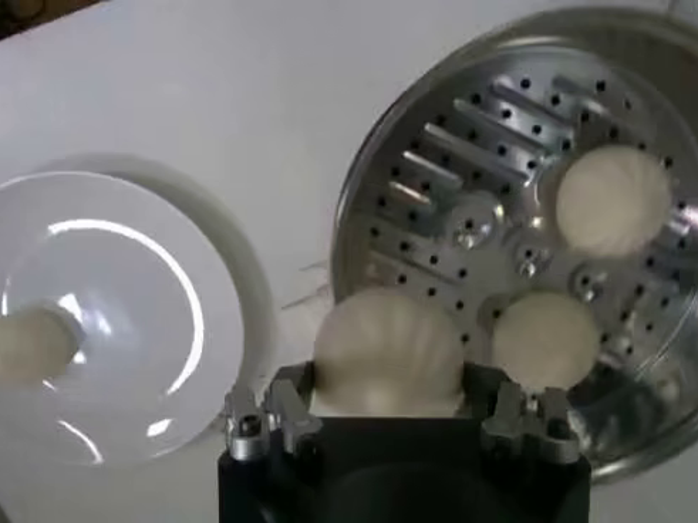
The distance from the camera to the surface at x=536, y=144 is 33.0 cm.
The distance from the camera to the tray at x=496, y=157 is 33.2 cm.
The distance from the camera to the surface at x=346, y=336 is 22.8 cm.
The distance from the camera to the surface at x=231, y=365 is 50.5 cm.
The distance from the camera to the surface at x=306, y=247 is 49.3 cm.
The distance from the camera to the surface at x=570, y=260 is 34.8 cm.
